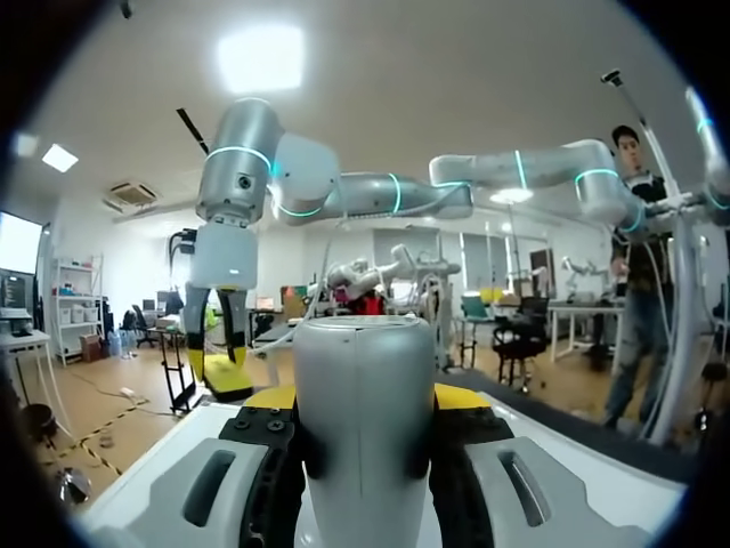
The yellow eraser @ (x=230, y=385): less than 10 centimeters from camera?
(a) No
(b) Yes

a

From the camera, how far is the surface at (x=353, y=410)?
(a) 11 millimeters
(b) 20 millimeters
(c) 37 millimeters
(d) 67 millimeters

d

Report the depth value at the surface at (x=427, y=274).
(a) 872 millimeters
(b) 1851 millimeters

b

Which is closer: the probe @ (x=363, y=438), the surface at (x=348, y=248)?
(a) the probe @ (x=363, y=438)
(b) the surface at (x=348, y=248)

a

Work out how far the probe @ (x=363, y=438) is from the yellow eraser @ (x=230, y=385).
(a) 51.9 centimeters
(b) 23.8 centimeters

b

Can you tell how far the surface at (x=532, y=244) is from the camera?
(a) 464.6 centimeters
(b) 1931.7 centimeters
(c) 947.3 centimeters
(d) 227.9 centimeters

a

